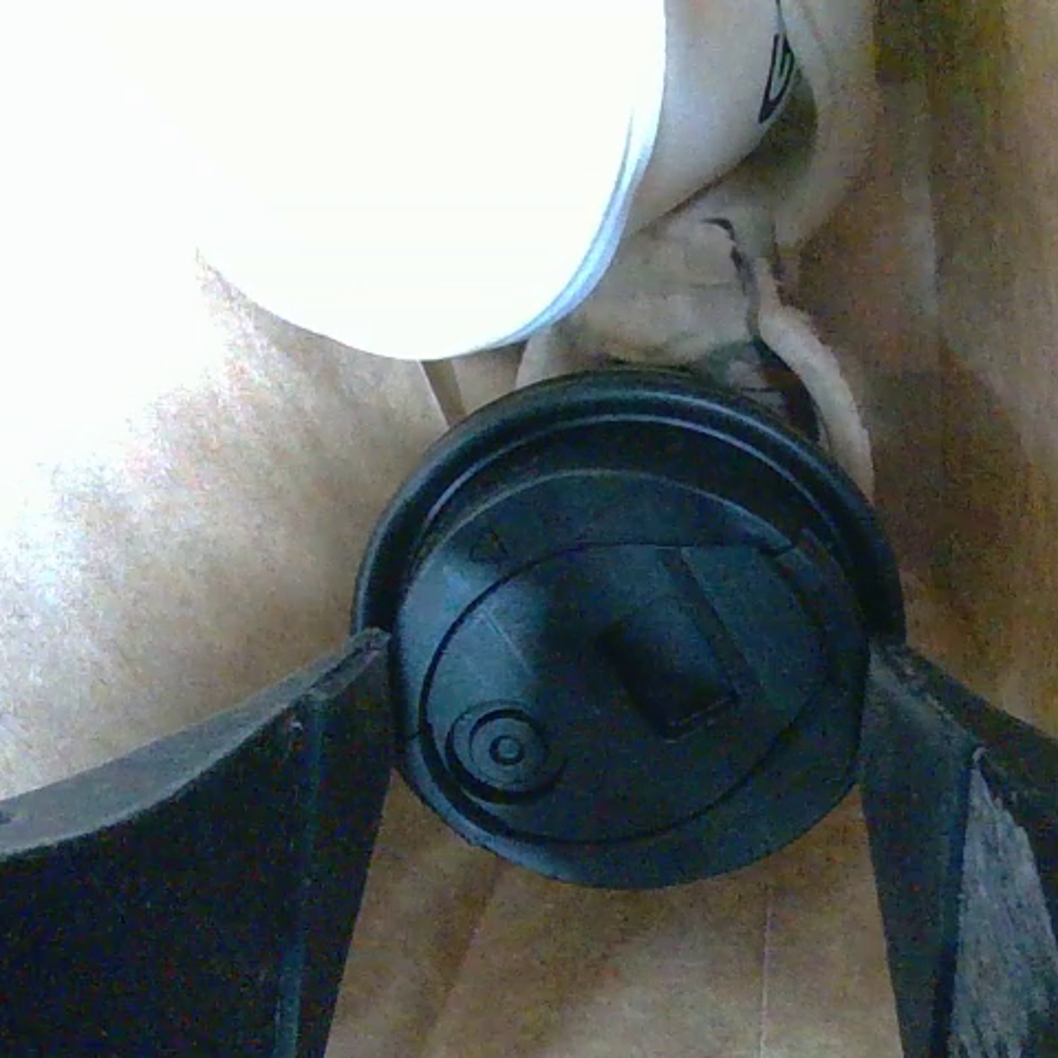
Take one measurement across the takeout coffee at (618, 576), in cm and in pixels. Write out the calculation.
Actual span ≈ 8.2 cm
Edge pixels: (564, 379), (703, 878)
Apparent span = sqrt((703 - 564)^2 + (878 - 379)^2) = 518 px
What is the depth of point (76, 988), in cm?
6.5
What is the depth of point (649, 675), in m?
0.141
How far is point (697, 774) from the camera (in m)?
0.147
